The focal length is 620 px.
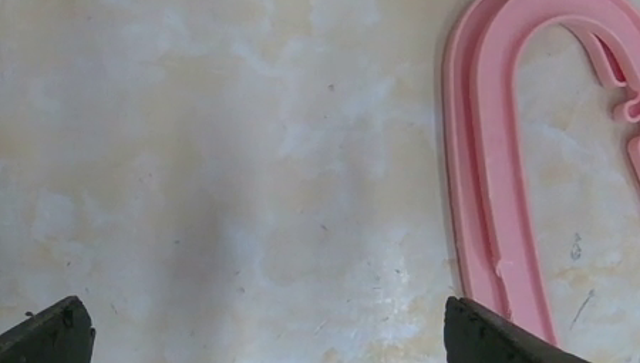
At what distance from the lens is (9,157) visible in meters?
0.200

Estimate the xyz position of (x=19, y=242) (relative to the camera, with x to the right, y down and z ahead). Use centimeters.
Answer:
(-10.2, 2.1, 19.9)

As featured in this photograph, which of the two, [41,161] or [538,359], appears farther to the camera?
[41,161]

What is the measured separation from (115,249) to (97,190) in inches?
0.85

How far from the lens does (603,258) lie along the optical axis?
0.842ft

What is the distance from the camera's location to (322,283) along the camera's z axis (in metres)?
0.226

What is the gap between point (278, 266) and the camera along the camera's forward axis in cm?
22.2

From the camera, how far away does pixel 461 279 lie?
9.43 inches

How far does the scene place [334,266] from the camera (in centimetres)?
22.7

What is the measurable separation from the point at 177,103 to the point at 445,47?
103 mm

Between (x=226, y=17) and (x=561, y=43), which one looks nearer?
(x=226, y=17)

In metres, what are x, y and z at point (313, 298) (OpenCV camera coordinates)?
(-0.003, 0.043, 0.225)

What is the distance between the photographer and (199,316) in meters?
0.214

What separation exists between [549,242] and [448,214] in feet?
0.147

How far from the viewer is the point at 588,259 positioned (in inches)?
10.04

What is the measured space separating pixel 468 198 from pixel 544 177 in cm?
3.6

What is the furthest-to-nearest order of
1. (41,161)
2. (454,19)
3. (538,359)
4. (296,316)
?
(454,19)
(296,316)
(41,161)
(538,359)

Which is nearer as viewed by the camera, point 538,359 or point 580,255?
point 538,359

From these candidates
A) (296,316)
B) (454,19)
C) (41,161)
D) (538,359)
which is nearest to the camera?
(538,359)

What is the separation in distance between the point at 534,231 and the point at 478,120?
4.6 cm

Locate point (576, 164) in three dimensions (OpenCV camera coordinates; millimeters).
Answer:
(102, -6, 255)

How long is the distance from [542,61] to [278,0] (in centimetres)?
10.7

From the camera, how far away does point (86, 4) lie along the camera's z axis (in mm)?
209
